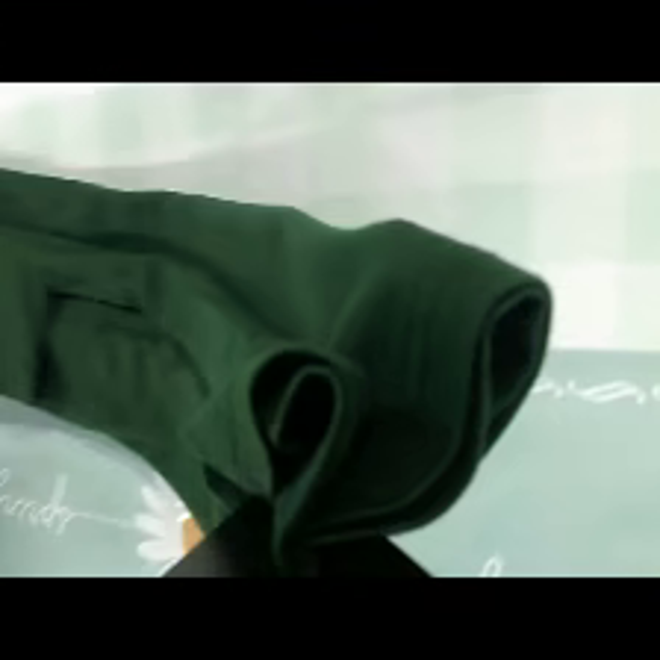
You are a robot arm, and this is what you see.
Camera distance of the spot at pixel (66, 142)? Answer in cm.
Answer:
about 46.6 cm
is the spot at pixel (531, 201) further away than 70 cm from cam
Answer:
no
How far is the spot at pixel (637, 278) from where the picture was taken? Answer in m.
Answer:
about 0.302 m
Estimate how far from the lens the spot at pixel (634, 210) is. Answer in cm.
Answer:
about 29.9 cm
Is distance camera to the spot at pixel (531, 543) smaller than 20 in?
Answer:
yes
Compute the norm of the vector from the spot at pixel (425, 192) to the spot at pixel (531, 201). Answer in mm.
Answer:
about 53 mm
